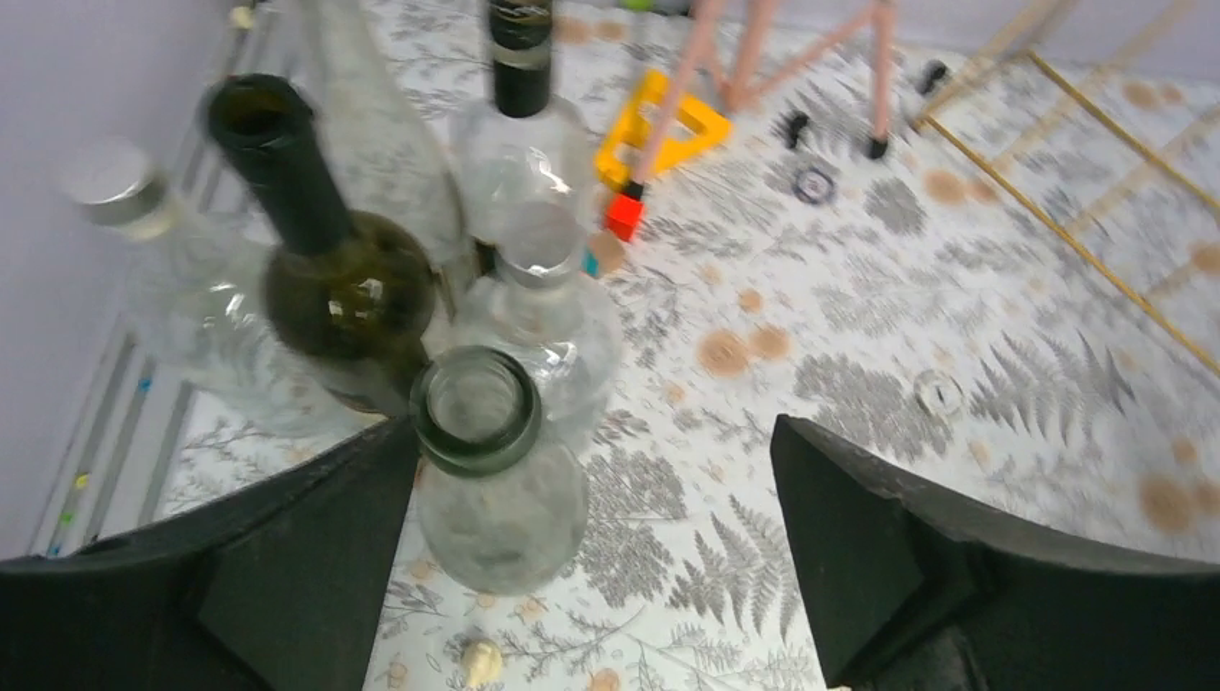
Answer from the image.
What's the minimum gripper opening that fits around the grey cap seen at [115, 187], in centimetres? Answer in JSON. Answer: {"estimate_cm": 3.0}
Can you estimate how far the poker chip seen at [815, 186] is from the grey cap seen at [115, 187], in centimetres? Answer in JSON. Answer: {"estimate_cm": 50.3}
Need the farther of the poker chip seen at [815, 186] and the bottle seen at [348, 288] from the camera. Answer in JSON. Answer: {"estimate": "poker chip"}
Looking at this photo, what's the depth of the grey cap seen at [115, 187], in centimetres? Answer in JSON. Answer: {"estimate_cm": 22.7}
